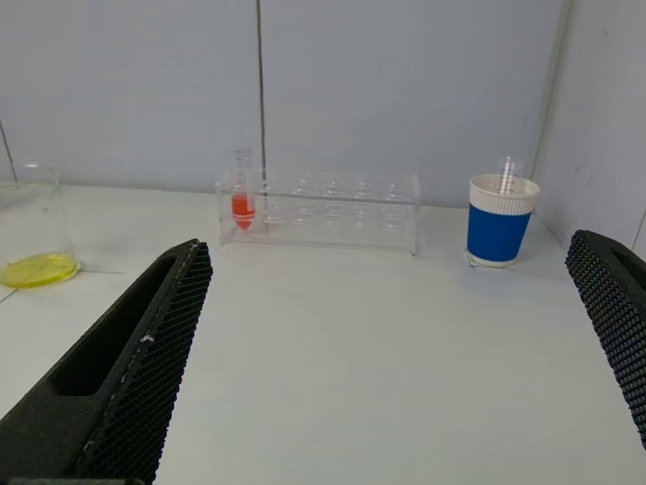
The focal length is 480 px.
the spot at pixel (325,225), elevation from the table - 3 centimetres
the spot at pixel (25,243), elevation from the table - 5 centimetres
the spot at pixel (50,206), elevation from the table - 8 centimetres
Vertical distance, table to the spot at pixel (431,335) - 0 centimetres
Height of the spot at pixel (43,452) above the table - 19 centimetres
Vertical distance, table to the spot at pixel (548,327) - 0 centimetres
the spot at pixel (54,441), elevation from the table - 19 centimetres
